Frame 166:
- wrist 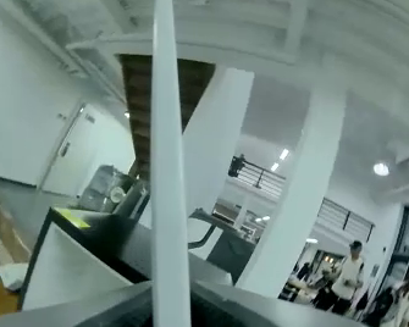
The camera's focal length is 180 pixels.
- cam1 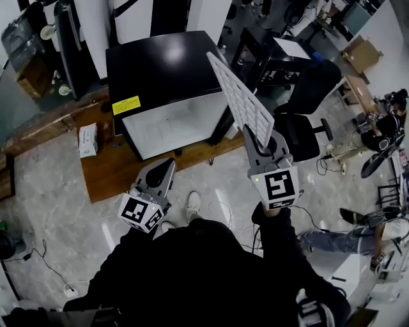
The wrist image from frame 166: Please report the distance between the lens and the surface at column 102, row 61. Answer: Close to 257 centimetres.
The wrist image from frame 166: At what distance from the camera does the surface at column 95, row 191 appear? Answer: 236 centimetres.
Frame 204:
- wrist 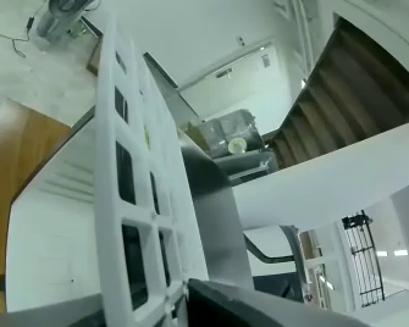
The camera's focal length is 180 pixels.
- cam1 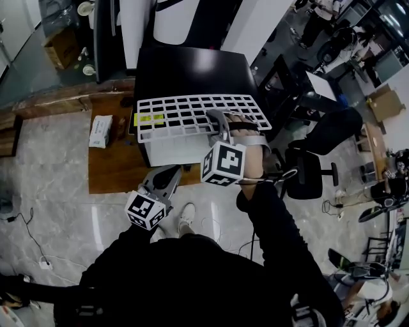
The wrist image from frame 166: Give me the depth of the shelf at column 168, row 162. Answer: Roughly 8 centimetres from the viewpoint.
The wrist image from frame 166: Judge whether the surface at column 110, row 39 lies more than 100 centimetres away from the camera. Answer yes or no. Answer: yes
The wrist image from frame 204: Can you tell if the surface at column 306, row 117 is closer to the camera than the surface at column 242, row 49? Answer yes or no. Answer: yes
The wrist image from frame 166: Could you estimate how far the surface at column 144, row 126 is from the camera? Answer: Its depth is about 286 centimetres.
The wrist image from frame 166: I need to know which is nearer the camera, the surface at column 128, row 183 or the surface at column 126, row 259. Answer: The surface at column 126, row 259 is closest.
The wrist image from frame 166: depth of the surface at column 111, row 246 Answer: 28 centimetres, roughly.
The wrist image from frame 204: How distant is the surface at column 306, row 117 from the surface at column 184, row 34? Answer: Just about 226 centimetres.
